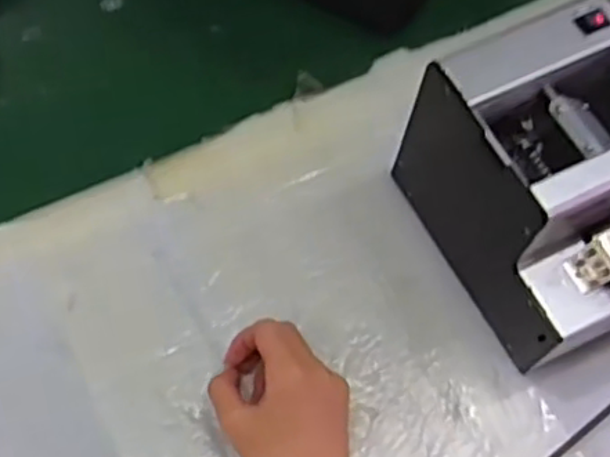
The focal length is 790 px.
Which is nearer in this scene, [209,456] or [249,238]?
[209,456]

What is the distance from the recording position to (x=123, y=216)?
591 mm

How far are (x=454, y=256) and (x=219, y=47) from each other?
11.59 inches

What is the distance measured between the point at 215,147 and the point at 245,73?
105mm

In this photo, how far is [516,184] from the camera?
1.553 feet

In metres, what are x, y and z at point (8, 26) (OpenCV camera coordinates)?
(-0.267, -0.181, 0.706)

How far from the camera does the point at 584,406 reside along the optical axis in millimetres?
548

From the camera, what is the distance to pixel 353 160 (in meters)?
0.626

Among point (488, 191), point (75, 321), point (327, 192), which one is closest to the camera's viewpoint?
point (488, 191)

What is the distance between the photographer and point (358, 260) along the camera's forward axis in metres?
0.587

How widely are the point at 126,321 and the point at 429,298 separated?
0.220 metres

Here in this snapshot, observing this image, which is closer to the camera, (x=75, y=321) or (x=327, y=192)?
(x=75, y=321)

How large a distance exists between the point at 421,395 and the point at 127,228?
246mm

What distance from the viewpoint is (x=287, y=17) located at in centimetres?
71.3

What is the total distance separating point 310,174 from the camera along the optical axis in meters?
0.621

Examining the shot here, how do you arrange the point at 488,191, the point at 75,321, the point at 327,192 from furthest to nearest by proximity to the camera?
the point at 327,192 → the point at 75,321 → the point at 488,191

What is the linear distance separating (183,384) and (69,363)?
82mm

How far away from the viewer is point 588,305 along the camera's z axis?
0.508 meters

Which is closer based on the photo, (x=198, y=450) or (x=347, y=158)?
(x=198, y=450)

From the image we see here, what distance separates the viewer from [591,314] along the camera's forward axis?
1.662ft

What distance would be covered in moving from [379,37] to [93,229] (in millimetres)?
293

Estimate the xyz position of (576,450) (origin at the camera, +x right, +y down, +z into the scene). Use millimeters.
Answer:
(181, 151, 538)

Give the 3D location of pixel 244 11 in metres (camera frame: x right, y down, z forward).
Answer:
(-0.057, -0.192, 0.725)
